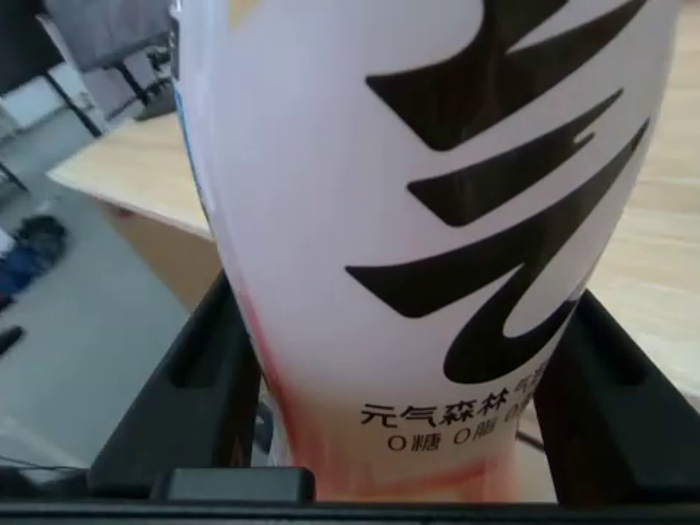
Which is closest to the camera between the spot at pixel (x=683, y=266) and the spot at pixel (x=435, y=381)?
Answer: The spot at pixel (x=435, y=381).
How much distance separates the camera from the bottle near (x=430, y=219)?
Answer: 5.7 cm.
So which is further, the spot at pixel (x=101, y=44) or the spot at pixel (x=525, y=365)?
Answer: The spot at pixel (x=101, y=44).
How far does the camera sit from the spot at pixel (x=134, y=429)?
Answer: 7.2 cm.
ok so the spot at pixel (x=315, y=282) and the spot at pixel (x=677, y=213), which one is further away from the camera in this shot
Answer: The spot at pixel (x=677, y=213).
